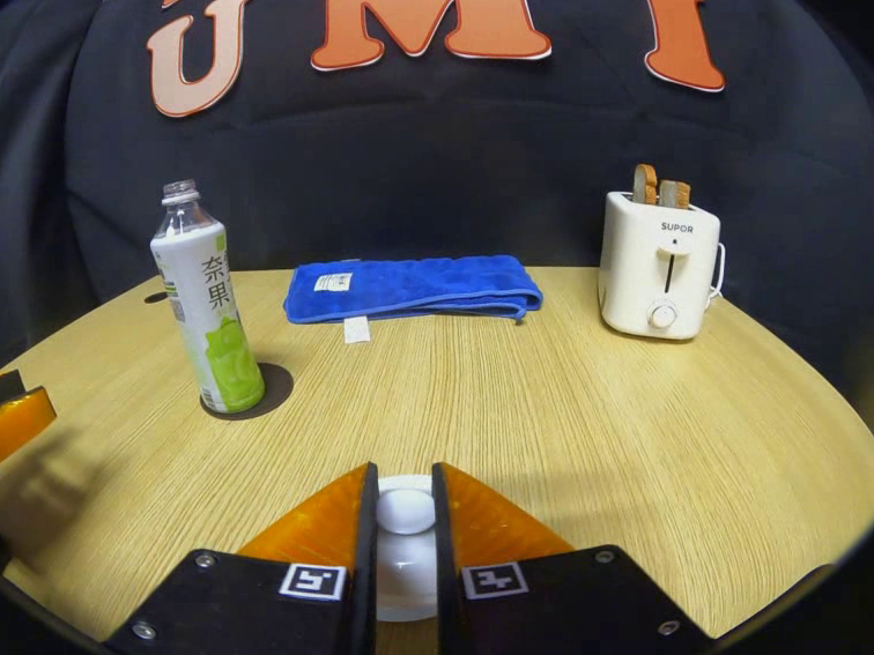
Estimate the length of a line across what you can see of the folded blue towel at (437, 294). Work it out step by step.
True size ~ 35.7 cm
Edges: (283, 307), (538, 287)
Apparent size = sqrt((538 - 283)**2 + (307 - 287)**2) = 256 px
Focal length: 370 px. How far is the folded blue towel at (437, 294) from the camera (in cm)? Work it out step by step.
Depth = focal length * true size / apparent size = 370 * 35.7 / 256 = 51.6 cm
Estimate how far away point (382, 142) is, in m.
0.541
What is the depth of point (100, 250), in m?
0.753
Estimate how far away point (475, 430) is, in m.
0.265
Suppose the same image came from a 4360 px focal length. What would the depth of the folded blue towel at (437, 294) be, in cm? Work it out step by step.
Depth = focal length * true size / apparent size = 4360 * 35.7 / 256 = 608.0 cm
